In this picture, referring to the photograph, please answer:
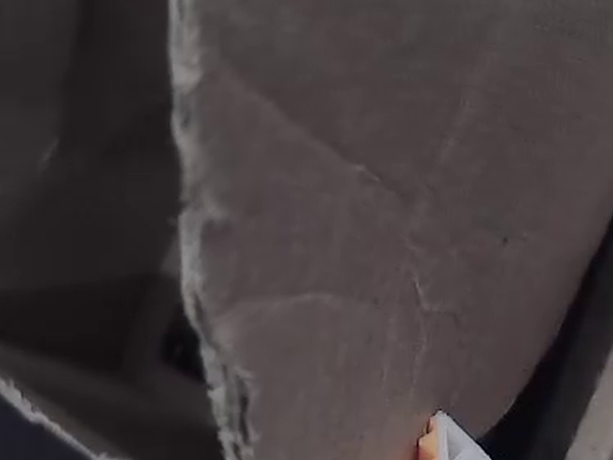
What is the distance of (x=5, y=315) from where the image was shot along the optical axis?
23.5 centimetres

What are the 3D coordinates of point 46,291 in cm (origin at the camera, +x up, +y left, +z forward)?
(-1.6, 7.5, 24.8)

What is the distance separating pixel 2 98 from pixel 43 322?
68mm

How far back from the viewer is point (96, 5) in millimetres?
229

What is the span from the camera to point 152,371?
0.896ft

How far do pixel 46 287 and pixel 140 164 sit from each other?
0.153 ft

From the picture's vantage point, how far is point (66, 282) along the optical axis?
25.4 cm

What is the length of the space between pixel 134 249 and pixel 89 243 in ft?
0.06

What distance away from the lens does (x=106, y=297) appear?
268 mm

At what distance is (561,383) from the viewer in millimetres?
211

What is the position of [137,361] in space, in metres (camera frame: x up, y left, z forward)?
(-0.040, 0.053, 0.277)

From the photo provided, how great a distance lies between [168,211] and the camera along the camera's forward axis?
282mm

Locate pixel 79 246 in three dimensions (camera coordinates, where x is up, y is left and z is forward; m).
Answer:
(-0.004, 0.066, 0.255)

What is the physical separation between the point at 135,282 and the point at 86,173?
0.04m

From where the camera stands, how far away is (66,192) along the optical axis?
0.24 meters

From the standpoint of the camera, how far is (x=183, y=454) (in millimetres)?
204
